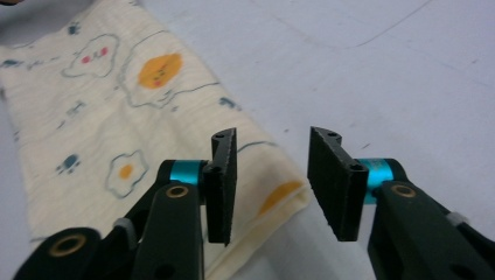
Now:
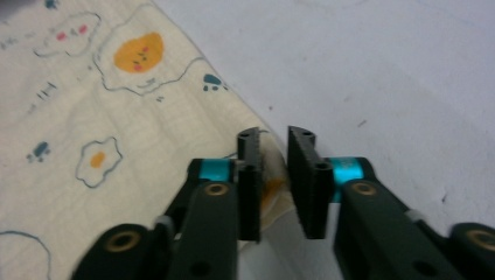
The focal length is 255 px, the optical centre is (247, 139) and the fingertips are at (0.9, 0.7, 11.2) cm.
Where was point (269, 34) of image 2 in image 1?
[282, 67]
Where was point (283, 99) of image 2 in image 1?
[297, 123]
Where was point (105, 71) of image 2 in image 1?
[130, 90]
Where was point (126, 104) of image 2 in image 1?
[149, 118]
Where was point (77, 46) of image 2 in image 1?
[102, 68]
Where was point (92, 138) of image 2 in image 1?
[120, 151]
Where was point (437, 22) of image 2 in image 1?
[425, 64]
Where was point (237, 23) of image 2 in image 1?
[254, 56]
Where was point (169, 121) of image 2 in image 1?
[184, 129]
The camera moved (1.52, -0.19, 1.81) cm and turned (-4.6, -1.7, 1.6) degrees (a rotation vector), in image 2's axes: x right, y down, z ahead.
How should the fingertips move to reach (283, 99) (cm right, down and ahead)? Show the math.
Match in image 1: (297, 123)
Lens distortion: small
Without the rotation = (297, 123) rotated by (4.6, 1.7, -1.6) degrees = (305, 101)
Shift in x = 305 - 283 = 22 px
Pixels from centre = 305 - 247 = 58 px
Depth = (focal length × move right - pixels from centre × move ahead) / shift = (255 × 1.52 - 58 × 1.81) / 22 = (387.6 - 104.98) / 22 = 282.62 / 22 = 12.8 cm
Right of the camera = (x - centre x) × depth / focal length = (283 - 247) × 12.8 / 255 = 1.8 cm
Down from the camera = (y - centre y) × depth / focal length = (99 - 139) × 12.8 / 255 = -2.0 cm
Offset = (right, down, depth) - fingertips = (1.8, -2.0, 12.8) - (0.9, 0.7, 11.2) = (0.9, -2.7, 1.6) cm
Between the fingers? no
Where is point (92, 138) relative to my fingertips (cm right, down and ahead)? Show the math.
Match in image 1: (120, 151)
Lens distortion: small
Without the rotation = (120, 151) rotated by (4.6, 1.7, -1.6) degrees = (130, 134)
Shift in x = 130 - 92 = 38 px
Pixels from centre = 130 - 247 = -117 px
Depth = (focal length × move right - pixels from centre × move ahead) / shift = (255 × 1.52 - (-117) × 1.81) / 38 = (387.6 - (-211.77)) / 38 = 599.37 / 38 = 15.8 cm
Right of the camera = (x - centre x) × depth / focal length = (92 - 247) × 15.8 / 255 = -9.6 cm
Down from the camera = (y - centre y) × depth / focal length = (138 - 139) × 15.8 / 255 = -0.1 cm
Offset = (right, down, depth) - fingertips = (-9.6, -0.1, 15.8) - (0.9, 0.7, 11.2) = (-10.5, -0.8, 4.6) cm
Between the fingers? no
